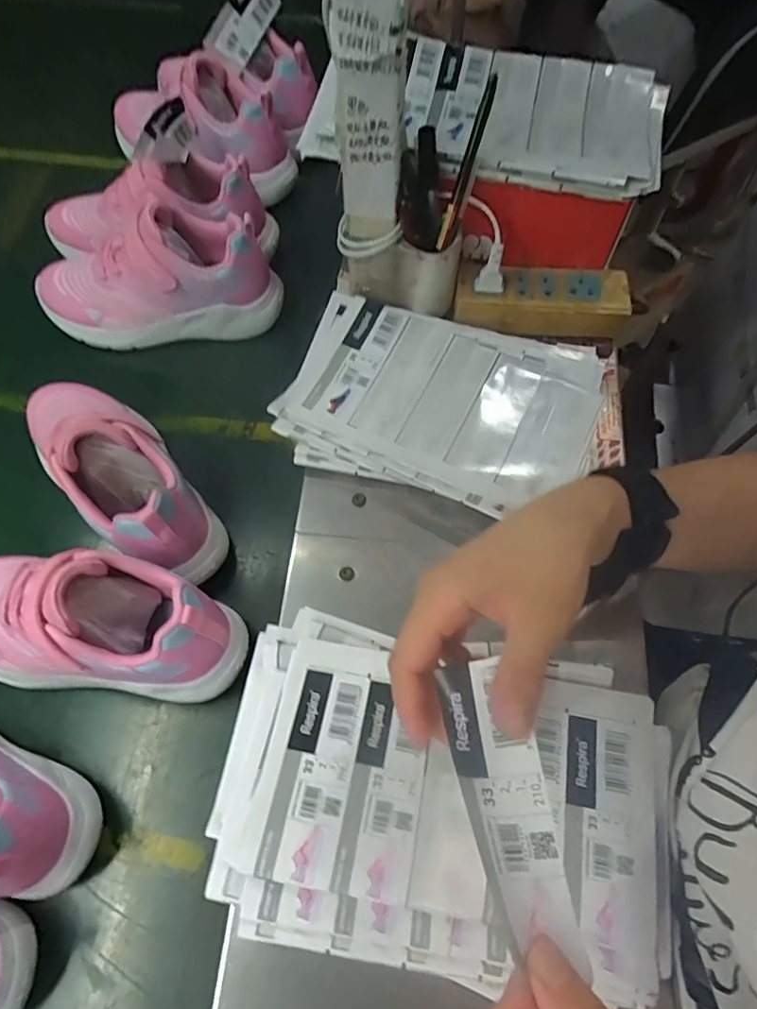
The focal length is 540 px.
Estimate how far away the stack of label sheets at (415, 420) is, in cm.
46.2
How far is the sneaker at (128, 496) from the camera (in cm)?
42.0
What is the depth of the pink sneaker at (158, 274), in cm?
50.4
